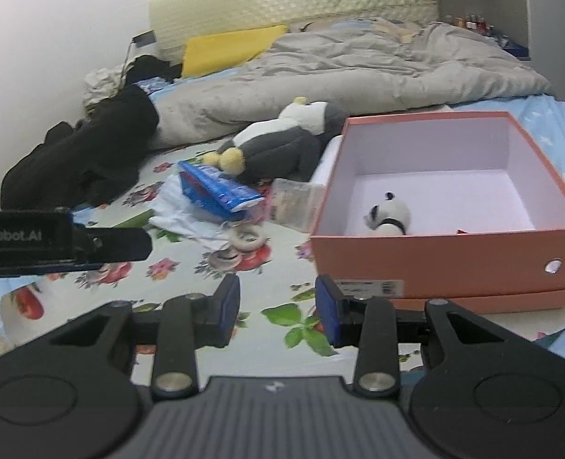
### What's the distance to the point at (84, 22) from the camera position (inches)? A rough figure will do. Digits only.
69

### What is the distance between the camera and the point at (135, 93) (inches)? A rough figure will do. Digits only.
34

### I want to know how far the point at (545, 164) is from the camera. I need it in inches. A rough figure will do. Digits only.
14

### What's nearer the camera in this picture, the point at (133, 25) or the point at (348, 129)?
point at (348, 129)

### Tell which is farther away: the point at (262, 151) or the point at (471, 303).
point at (262, 151)

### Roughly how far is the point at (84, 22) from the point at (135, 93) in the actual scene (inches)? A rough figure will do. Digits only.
64

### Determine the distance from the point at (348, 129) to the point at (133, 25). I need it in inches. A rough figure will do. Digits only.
86

